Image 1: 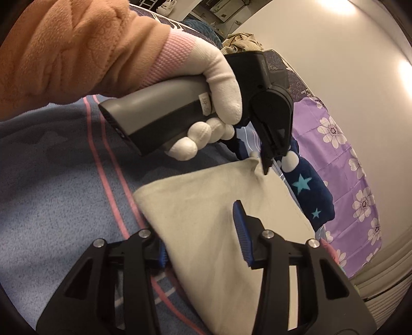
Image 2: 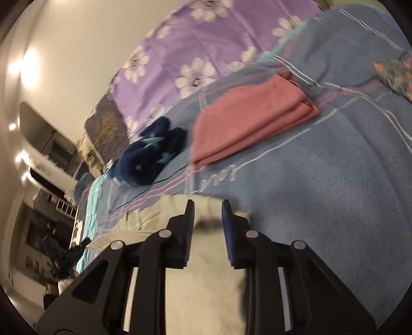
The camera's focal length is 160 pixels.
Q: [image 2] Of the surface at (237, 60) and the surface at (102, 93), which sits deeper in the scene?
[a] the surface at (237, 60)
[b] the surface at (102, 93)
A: [b] the surface at (102, 93)
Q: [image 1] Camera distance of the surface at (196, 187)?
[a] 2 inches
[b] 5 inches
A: [b] 5 inches
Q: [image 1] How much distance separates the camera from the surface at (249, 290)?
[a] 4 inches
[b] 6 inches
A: [a] 4 inches
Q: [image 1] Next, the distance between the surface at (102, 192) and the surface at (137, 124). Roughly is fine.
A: 2 inches
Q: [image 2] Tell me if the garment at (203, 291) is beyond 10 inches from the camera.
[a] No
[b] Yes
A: [a] No
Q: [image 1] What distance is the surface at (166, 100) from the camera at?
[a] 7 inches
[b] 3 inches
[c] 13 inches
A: [b] 3 inches
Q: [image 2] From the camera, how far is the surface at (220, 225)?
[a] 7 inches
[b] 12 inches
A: [a] 7 inches
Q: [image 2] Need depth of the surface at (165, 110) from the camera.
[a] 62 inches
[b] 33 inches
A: [b] 33 inches
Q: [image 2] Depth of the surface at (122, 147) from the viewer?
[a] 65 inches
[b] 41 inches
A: [b] 41 inches
